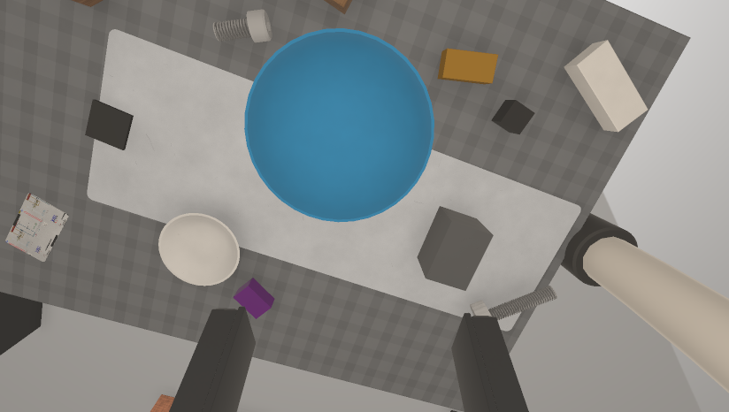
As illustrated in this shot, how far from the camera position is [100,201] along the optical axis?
44.1 cm

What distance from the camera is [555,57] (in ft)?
1.330

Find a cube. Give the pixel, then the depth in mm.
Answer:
[513, 116], 396 mm

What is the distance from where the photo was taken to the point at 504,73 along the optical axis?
0.409m

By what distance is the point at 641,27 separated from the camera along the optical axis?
398mm

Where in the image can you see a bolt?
(245, 27)

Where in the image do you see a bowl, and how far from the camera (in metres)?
[339, 125], 0.417 metres

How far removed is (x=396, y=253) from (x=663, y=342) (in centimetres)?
176.9

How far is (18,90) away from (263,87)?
31.1 cm

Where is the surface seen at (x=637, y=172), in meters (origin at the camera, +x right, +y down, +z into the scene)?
(1.037, -0.126, 1.291)

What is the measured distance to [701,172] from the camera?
1.298m

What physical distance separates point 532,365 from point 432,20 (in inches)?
64.97

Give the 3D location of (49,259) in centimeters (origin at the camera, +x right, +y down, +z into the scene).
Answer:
(-43.6, 7.4, 46.5)

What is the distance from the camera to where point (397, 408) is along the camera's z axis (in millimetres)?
1609

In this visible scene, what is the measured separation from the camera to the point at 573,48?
1.321 feet

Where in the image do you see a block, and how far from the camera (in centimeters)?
(453, 248), 41.0 centimeters

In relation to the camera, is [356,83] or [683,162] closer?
[356,83]

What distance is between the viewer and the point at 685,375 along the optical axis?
5.231ft

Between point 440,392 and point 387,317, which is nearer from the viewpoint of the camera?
point 387,317

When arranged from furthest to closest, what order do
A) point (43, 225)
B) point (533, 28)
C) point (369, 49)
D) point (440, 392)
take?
1. point (440, 392)
2. point (43, 225)
3. point (533, 28)
4. point (369, 49)

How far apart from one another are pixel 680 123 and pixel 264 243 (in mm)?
1545
